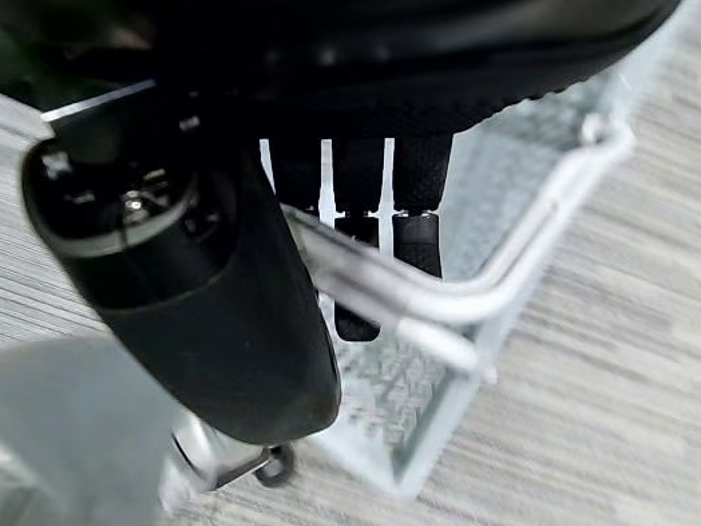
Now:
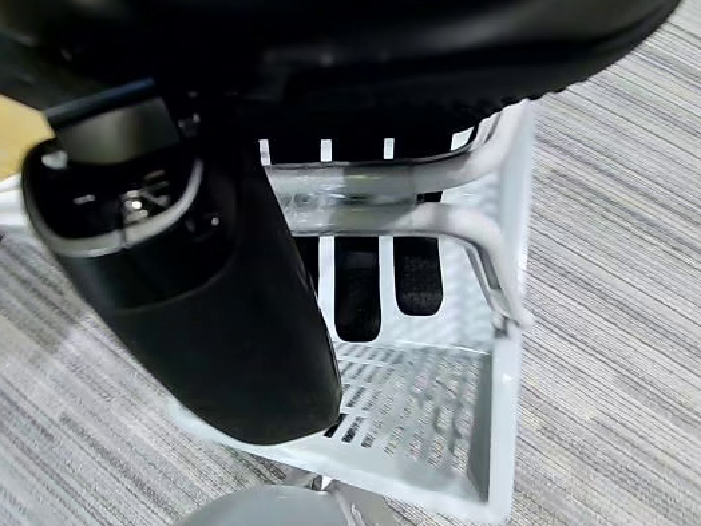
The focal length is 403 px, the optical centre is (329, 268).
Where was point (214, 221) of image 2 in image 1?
on the gripper
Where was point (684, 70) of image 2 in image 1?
out of view
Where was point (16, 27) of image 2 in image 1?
on the gripper
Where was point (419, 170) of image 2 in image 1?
moved
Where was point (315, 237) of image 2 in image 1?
moved
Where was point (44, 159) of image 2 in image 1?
on the gripper
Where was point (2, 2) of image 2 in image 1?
on the gripper
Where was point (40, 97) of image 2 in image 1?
on the gripper
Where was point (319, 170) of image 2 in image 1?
moved
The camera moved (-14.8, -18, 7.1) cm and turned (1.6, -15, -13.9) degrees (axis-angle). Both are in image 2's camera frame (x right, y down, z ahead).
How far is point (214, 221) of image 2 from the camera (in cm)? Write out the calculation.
Match in image 1: it moves with the camera, so can't triangulate
Depth by eye ~ 5.3 cm
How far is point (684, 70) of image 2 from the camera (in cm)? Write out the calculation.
Match in image 1: out of view, so can't triangulate
Depth by eye ~ 65.9 cm
